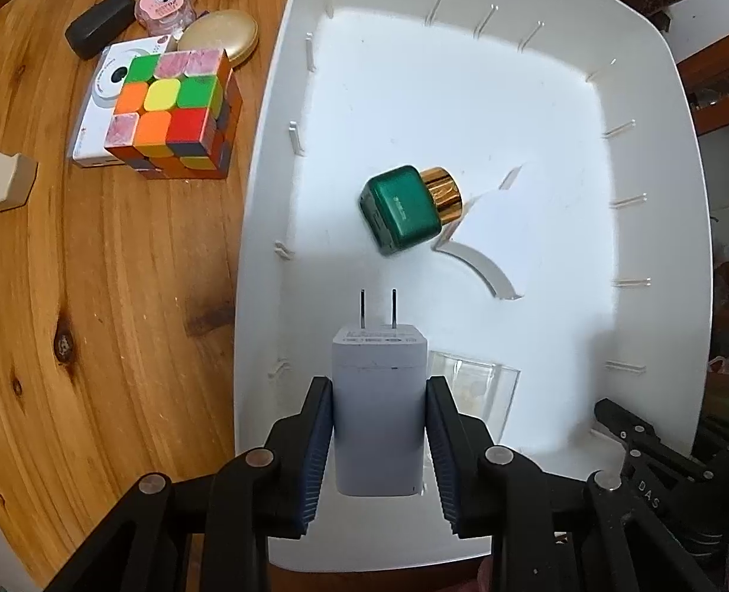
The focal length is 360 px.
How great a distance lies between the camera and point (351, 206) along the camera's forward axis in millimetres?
199

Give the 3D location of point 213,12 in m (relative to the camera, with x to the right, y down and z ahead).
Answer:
(-0.103, -0.190, 0.173)

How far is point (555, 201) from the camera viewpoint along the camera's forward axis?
8.55 inches

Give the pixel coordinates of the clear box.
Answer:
(473, 394)

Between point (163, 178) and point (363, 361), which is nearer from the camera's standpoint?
point (363, 361)

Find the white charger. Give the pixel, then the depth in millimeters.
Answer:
(379, 403), 112 millimeters

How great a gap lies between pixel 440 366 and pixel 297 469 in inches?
5.55

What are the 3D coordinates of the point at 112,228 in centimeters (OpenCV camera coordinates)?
(-15.6, -4.1, 18.2)

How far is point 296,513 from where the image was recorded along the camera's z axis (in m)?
0.067

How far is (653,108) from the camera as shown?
17.0cm

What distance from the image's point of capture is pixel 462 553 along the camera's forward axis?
117 mm

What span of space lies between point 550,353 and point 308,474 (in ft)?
0.633

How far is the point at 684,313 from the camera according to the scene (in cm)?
15.9

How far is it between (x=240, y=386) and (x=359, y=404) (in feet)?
0.129

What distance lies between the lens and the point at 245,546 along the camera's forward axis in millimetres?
53

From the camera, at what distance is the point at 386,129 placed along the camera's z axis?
0.662 feet

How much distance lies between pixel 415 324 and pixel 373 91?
0.145 m

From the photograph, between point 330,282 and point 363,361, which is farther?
point 330,282
